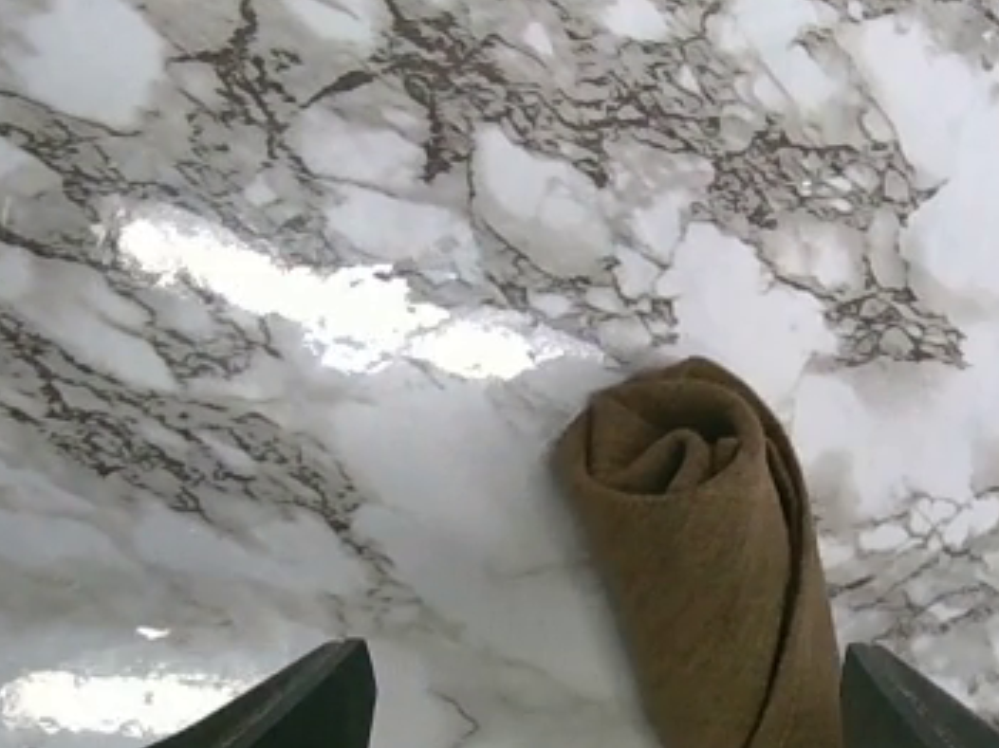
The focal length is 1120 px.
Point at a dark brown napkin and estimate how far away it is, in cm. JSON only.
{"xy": [678, 473], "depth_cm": 24.6}
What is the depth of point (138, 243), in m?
0.187
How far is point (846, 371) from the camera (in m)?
0.314
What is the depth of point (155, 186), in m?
0.187
